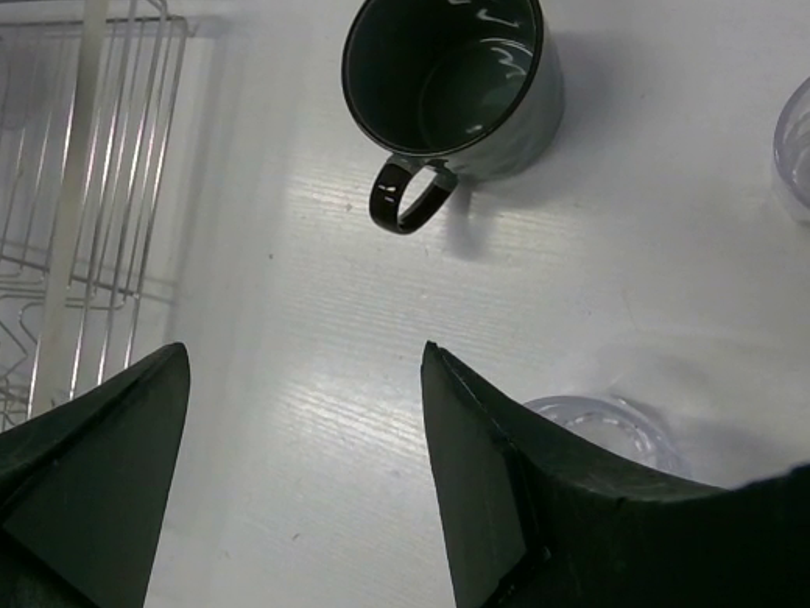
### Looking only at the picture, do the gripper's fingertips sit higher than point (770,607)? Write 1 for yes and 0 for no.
1

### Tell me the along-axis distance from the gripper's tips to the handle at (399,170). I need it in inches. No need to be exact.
About 5in

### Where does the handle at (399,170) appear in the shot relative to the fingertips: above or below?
Above

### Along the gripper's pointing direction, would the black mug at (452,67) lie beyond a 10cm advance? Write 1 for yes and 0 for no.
1

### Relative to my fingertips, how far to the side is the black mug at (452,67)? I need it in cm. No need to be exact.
Right by 8cm

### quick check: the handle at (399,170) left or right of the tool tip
Right

